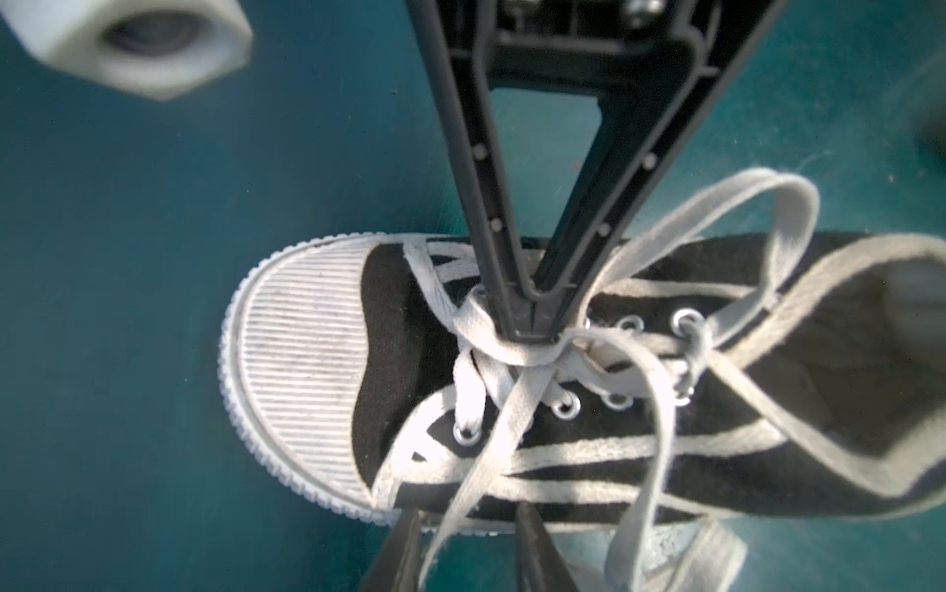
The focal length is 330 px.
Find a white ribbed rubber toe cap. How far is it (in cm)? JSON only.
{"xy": [293, 340], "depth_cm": 9.9}
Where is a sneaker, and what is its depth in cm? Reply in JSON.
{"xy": [737, 383], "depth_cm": 8.3}
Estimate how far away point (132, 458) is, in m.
0.122
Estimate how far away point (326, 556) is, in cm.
12.2
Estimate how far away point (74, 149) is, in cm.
14.4
